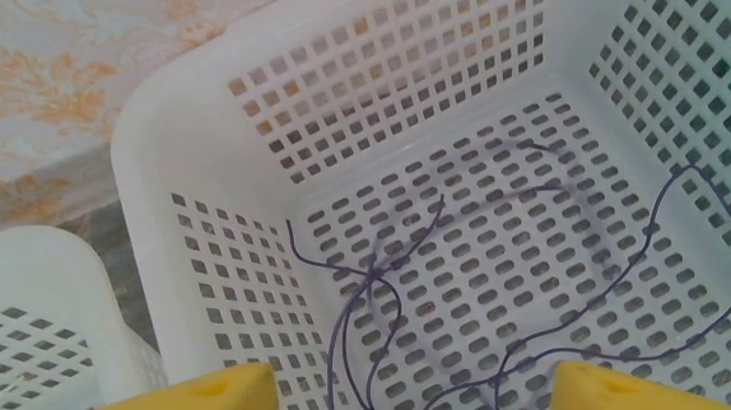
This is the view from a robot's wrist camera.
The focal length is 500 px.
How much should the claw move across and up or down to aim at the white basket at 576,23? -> The offset is 9 cm right and 4 cm up.
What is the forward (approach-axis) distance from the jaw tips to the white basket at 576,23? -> 22 cm forward.
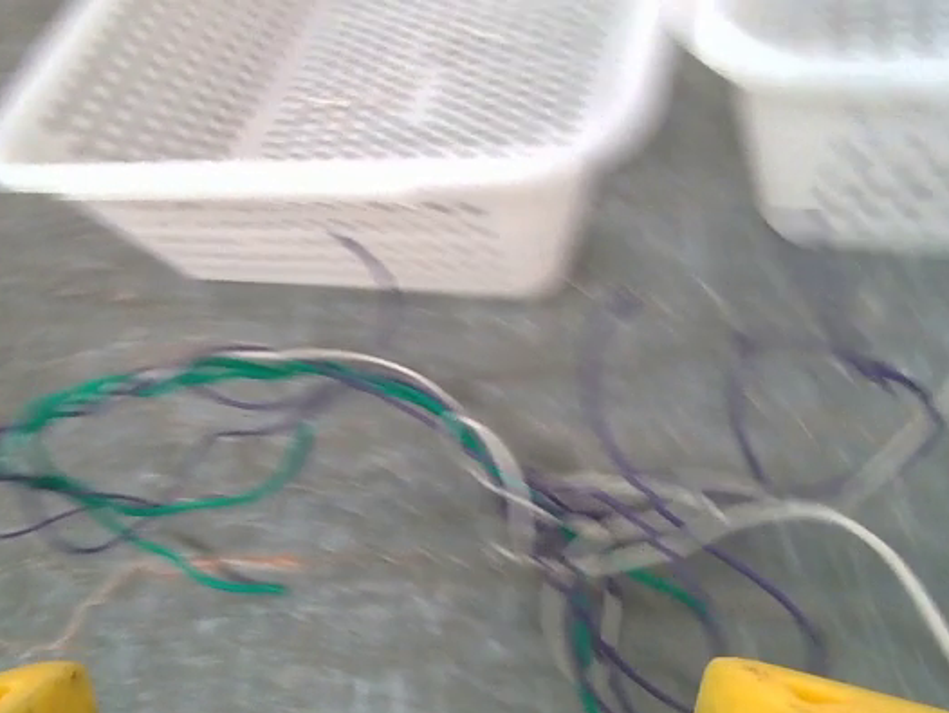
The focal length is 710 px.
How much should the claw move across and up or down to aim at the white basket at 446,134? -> The offset is 3 cm right and 5 cm up.
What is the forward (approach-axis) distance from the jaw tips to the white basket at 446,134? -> 32 cm forward.
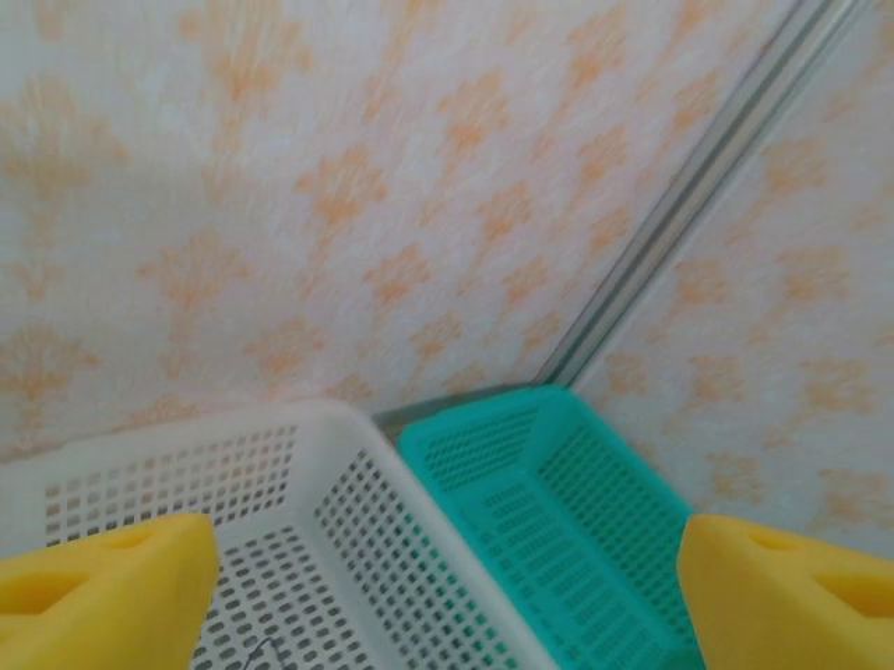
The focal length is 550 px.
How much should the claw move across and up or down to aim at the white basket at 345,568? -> The offset is 8 cm left and 28 cm down.
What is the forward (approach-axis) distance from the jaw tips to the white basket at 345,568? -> 24 cm forward.
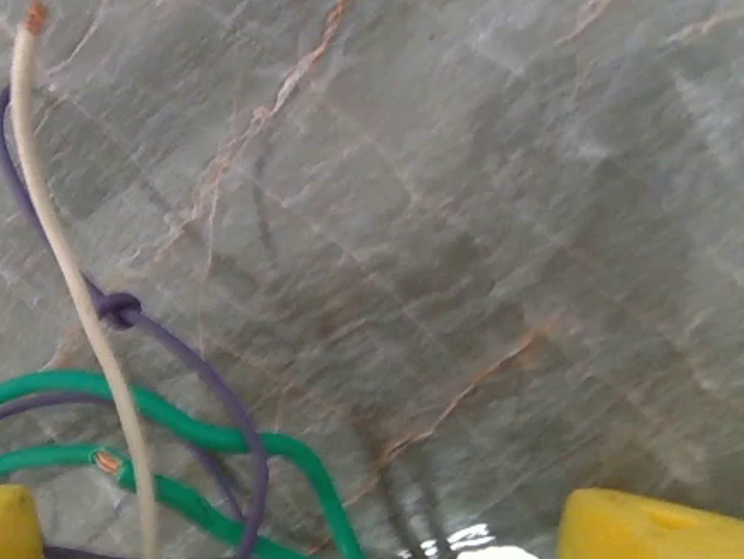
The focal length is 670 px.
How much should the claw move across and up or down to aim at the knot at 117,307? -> The offset is 3 cm left and 2 cm up.
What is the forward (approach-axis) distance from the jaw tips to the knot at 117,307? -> 3 cm forward.
